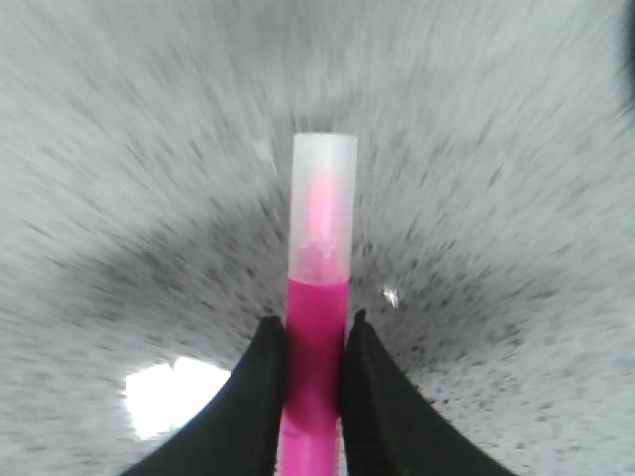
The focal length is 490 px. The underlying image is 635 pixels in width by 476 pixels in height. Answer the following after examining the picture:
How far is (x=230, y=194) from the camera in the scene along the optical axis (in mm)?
151

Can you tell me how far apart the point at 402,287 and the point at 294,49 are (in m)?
0.081

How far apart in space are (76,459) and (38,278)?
0.057 m

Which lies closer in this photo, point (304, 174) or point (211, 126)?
point (304, 174)

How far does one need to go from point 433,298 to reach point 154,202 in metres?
0.092

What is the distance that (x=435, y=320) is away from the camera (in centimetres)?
15.7

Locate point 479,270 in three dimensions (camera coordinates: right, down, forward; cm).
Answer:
(5.2, 1.7, 15.7)

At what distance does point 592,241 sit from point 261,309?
10.8cm

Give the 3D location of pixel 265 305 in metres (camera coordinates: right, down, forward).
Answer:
(-0.017, 0.027, 0.153)

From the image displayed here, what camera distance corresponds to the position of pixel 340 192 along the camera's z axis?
0.334 feet

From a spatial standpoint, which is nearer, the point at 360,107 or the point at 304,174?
the point at 304,174

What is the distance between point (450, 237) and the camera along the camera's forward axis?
156mm

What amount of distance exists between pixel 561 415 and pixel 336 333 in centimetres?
10.3

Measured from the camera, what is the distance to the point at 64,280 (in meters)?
0.148

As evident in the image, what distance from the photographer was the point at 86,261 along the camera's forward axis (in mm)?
148

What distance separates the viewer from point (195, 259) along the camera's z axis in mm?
151

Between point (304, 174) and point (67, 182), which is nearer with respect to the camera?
point (304, 174)

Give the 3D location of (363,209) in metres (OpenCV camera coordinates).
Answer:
(0.014, -0.003, 0.154)

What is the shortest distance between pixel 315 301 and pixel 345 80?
7.9cm

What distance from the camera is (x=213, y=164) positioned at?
0.492 ft

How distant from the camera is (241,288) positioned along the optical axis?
0.499 ft
